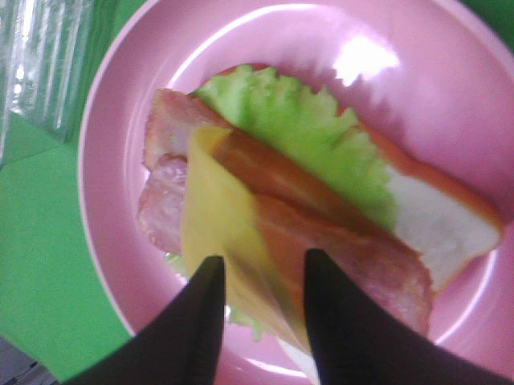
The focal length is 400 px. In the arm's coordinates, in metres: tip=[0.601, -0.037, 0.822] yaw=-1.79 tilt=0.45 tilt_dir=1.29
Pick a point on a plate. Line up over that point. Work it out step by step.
Plate: at (422, 70)
Spot straight below the gripper: (306, 263)
Gap right in the picture: about 0.027 m
Gap up in the picture: about 0.064 m
Picture right, in the arm's axes = (cos(yaw), sin(yaw)) = (cos(-1.79), sin(-1.79)) = (-0.217, -0.976)
Picture up, in the arm's axes = (-sin(yaw), cos(yaw)) = (0.976, -0.217)
Move = gap right * picture right + gap up * picture up = 0.027 * (-0.217, -0.976) + 0.064 * (0.976, -0.217) = (0.057, -0.040) m
Goal = tip + move = (0.601, -0.037) + (0.057, -0.040) = (0.658, -0.077) m
Distance to move = sqrt(0.057^2 + (-0.040)^2) = 0.070 m
Lined up before moving (within 0.02 m)? 0.070 >= 0.02, so no
